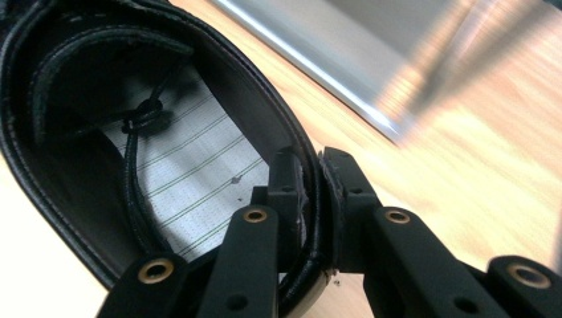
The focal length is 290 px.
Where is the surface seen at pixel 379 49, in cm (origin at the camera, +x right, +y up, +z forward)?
(8.7, 9.6, 25.2)

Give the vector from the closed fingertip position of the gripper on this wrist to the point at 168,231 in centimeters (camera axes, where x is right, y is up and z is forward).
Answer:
(-7.1, -3.4, 4.9)

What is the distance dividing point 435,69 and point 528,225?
0.15 m

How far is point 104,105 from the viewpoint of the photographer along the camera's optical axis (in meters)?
0.17

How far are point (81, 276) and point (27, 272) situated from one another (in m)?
0.02

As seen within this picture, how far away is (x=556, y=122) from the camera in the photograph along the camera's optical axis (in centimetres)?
27.0

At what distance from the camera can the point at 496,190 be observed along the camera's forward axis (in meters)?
0.22

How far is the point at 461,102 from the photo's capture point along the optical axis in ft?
0.83

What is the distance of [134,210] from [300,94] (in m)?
0.14

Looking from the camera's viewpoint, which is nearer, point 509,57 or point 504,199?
point 504,199

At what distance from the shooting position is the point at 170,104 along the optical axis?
7.25 inches

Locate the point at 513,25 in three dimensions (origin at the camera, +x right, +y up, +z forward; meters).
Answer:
(0.256, 0.146, 0.314)

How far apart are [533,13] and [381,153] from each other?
0.30 meters

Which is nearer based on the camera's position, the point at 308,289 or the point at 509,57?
the point at 308,289

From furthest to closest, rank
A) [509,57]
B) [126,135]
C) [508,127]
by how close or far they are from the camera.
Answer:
[509,57]
[508,127]
[126,135]

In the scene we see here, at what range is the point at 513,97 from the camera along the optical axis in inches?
10.64

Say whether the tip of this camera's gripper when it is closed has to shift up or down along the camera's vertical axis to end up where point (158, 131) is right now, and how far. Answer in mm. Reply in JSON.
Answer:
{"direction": "up", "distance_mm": 23}

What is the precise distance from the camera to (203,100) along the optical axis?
0.19 m

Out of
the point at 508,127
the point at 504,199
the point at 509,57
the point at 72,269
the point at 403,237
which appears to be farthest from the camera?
the point at 509,57

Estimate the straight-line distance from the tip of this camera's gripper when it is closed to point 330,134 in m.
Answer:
0.10

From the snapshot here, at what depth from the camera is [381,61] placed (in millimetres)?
247

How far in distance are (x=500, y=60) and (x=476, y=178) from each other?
147 millimetres

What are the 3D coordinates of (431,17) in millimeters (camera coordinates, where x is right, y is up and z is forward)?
(150, 141, 285)

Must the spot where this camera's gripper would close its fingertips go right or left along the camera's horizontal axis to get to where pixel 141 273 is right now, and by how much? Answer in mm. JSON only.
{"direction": "left", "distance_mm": 37}

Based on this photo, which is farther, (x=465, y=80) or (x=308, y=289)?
(x=465, y=80)

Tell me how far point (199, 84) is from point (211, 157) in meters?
0.05

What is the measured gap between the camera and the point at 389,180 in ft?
0.67
